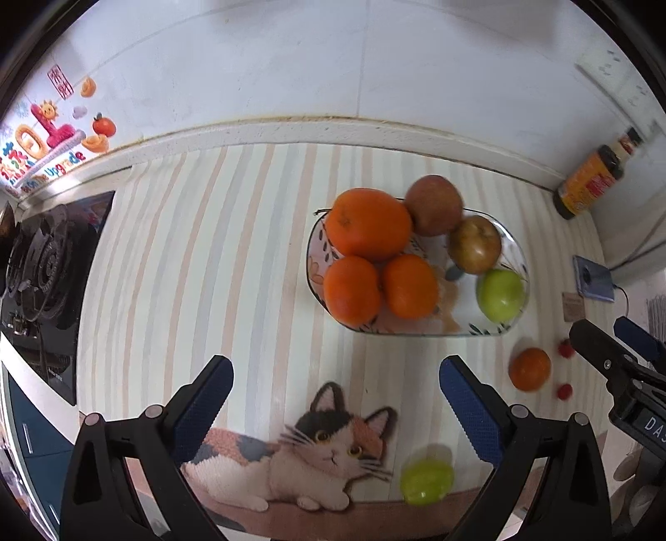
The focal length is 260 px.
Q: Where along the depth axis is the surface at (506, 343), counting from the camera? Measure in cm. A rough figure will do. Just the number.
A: 27
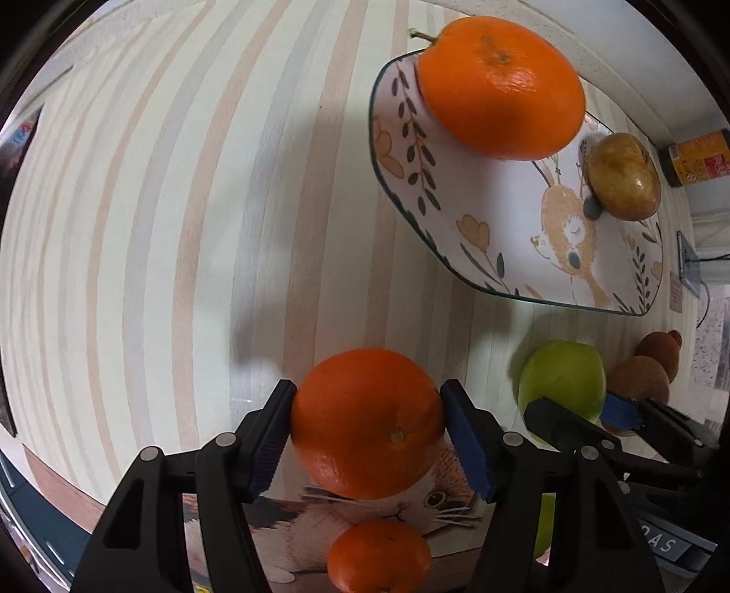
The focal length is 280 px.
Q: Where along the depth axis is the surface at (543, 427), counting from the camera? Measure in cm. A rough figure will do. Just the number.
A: 10
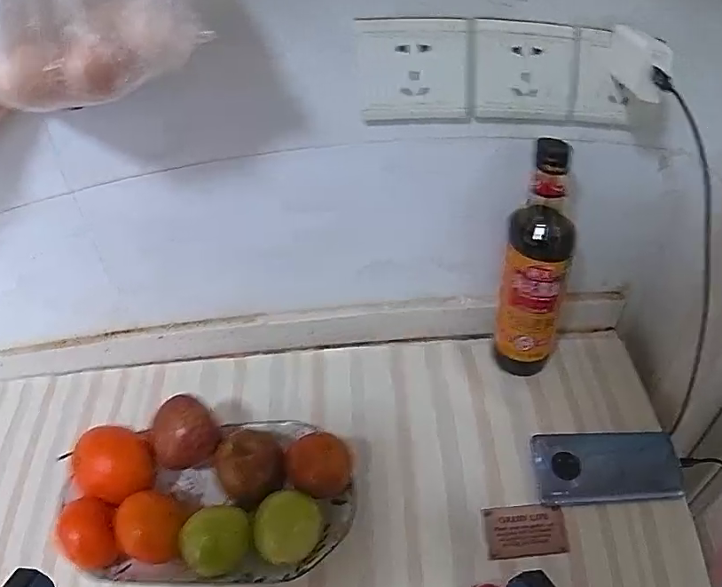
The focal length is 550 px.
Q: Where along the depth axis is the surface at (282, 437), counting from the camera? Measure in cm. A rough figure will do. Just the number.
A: 49
